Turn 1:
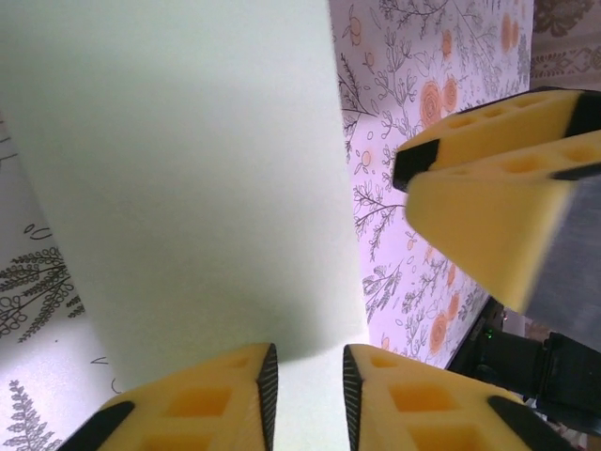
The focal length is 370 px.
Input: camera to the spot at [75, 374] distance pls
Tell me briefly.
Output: Looks like 10.7 cm.
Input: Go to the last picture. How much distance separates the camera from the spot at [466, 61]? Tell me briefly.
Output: I'd say 31.7 cm.
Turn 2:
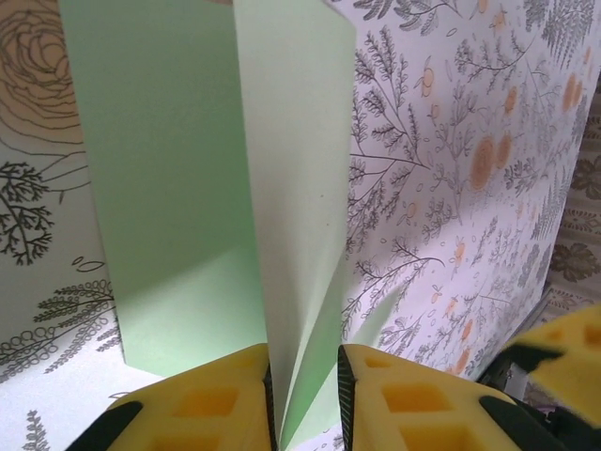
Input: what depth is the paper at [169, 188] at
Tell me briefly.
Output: It's about 10.1 cm away.
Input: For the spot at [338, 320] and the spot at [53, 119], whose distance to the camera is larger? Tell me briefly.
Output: The spot at [338, 320] is deeper.
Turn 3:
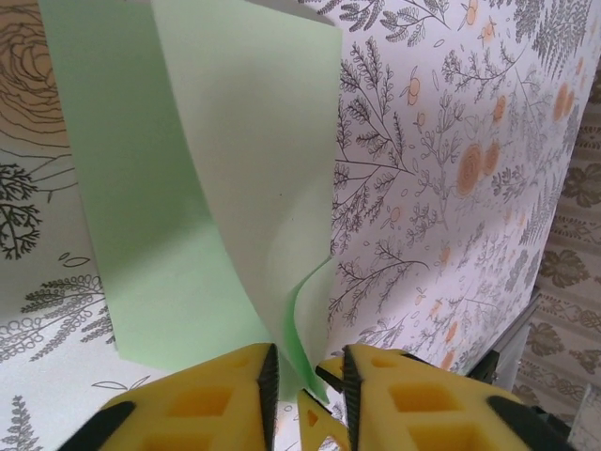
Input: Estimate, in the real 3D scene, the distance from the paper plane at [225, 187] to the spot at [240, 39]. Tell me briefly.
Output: I get 4.7 cm.
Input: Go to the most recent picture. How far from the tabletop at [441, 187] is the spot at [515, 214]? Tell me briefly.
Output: Around 19.5 cm.
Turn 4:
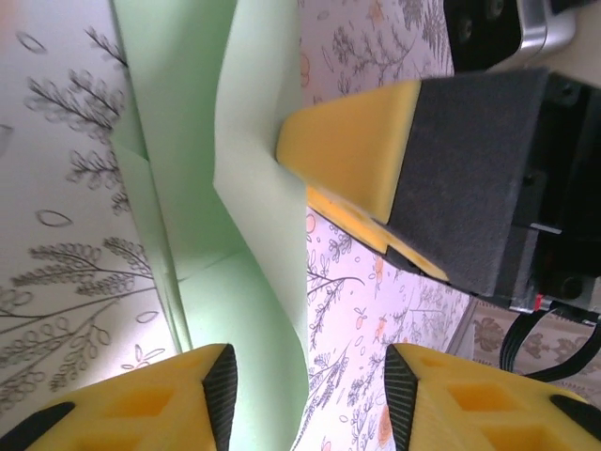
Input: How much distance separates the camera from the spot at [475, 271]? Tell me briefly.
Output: It's about 9.0 cm away.
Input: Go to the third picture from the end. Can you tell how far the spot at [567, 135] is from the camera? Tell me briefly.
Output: Maybe 42.9 cm.
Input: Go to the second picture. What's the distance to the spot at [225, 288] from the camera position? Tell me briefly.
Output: About 12.3 cm.
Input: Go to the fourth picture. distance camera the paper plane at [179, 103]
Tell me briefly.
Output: Maybe 10.6 cm.
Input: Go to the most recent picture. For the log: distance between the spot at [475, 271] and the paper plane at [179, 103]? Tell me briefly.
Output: About 9.3 cm, straight-line.
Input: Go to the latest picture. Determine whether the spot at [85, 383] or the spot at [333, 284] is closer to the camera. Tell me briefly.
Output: Going with the spot at [85, 383].
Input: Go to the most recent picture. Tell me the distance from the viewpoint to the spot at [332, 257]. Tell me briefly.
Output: Looks like 19.2 cm.
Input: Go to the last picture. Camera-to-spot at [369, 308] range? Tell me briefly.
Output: About 24.1 cm from the camera.
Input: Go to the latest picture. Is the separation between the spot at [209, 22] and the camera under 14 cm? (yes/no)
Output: yes
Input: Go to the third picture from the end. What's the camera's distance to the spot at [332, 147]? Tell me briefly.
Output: Its depth is about 14.5 cm.
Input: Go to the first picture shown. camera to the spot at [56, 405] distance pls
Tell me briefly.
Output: I'd say 10.4 cm.
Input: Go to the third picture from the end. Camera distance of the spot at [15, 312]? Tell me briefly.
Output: The depth is 8.5 cm.
